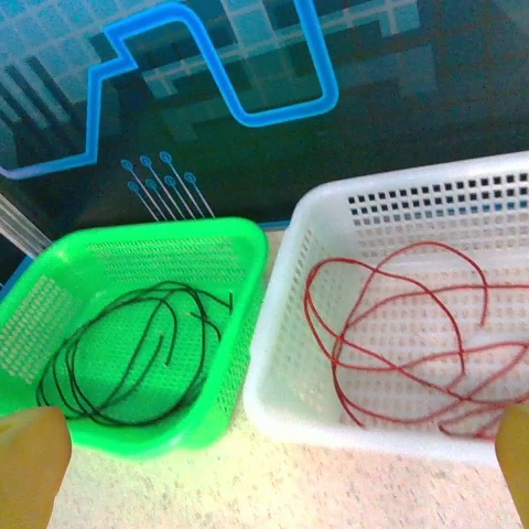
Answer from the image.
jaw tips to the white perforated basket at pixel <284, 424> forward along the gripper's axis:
151 millimetres
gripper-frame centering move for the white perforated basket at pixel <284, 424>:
5 millimetres to the right, 156 millimetres down
